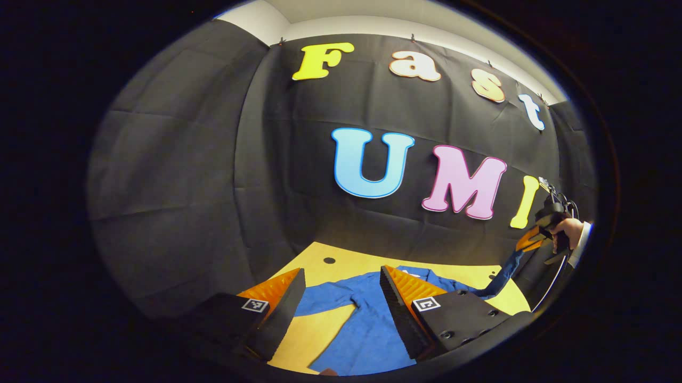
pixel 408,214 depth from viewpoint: 25.9 in.
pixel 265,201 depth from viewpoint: 31.0 in.
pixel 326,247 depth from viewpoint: 32.2 in.
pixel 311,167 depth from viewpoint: 29.3 in.
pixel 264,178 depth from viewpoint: 30.4 in.
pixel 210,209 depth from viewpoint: 22.2 in.
